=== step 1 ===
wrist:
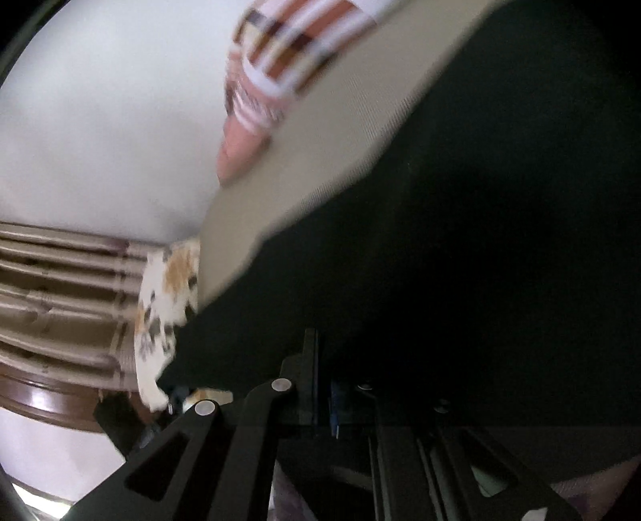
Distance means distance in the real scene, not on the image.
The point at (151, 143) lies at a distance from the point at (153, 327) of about 62.1 cm.
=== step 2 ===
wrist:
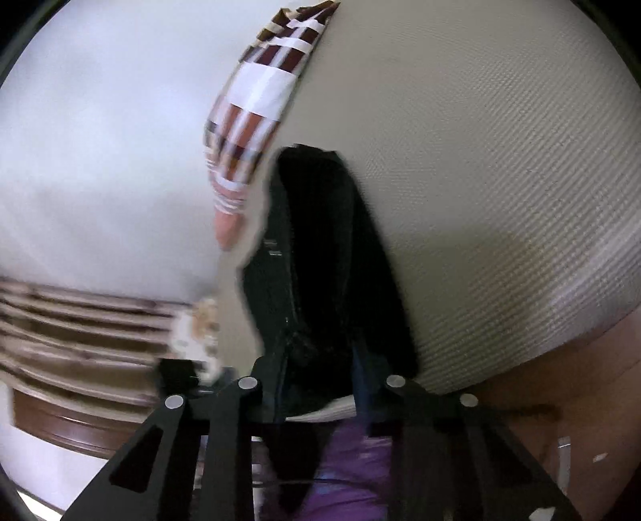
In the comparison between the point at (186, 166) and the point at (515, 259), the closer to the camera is the point at (515, 259).
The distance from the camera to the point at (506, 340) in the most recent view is 8.6 cm.
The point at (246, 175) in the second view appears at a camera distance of 50.9 cm.
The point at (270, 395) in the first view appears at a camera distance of 7.3 cm.
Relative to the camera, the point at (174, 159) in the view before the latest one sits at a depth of 65.7 cm.
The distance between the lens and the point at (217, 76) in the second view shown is 44.5 cm.
